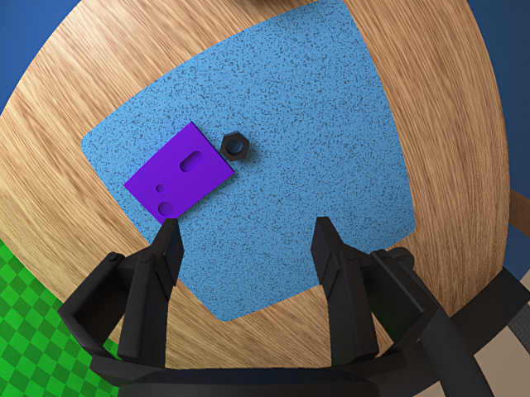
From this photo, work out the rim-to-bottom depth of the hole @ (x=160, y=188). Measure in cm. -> 0.3
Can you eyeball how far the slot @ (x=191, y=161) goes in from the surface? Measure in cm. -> 0.6
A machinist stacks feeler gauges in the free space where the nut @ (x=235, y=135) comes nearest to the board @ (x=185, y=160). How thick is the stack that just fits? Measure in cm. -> 0.4
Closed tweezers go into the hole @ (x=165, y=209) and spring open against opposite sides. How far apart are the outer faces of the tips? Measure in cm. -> 2.3
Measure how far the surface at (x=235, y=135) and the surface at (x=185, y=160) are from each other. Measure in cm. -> 7.3
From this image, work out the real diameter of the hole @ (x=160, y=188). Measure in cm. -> 1.1
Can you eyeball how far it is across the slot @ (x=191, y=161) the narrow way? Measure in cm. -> 1.6
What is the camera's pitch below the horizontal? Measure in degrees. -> 65
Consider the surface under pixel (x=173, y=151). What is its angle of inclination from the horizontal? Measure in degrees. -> 0
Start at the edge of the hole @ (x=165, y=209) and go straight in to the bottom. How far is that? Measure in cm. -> 0.3
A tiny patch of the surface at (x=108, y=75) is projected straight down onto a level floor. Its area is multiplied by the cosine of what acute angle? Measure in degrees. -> 0
